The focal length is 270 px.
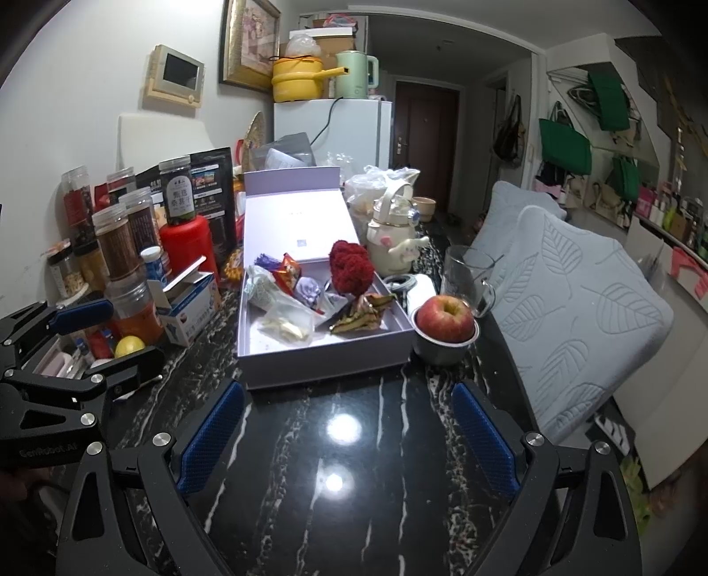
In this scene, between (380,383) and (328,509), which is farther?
(380,383)

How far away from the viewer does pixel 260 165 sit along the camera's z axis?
28.29 inches

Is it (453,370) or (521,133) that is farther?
(521,133)

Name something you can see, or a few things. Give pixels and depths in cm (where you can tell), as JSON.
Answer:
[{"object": "red fluffy ball", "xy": [350, 266], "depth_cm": 39.2}, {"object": "glossy black table", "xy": [345, 443], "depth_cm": 26.6}, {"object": "clear pouch", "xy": [288, 321]}, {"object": "black marble bench", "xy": [354, 510], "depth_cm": 20.2}, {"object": "open lilac box", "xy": [323, 355], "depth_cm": 31.8}]

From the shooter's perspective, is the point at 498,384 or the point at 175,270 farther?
the point at 175,270

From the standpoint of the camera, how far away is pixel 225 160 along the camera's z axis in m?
0.471

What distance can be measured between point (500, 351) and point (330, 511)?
0.340 meters

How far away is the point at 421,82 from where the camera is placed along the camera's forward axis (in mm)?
2755

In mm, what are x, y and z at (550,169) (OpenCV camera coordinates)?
(1426, -938, 1361)

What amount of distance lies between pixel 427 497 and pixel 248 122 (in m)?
1.269

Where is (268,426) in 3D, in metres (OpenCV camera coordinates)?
(-0.090, 0.140, 0.277)

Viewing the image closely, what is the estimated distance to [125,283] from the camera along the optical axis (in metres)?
0.302

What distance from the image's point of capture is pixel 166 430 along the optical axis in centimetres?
24.9

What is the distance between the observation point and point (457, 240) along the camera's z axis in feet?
9.753

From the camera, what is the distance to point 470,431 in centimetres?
9.5

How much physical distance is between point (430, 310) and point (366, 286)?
4.05 inches

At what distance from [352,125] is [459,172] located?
3017mm

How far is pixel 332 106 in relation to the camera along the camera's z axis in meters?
0.925
